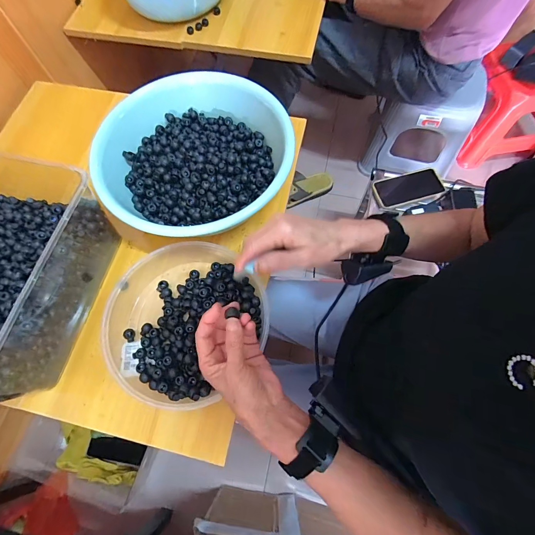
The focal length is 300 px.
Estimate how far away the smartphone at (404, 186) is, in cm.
73.6
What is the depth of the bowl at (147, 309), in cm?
43.7
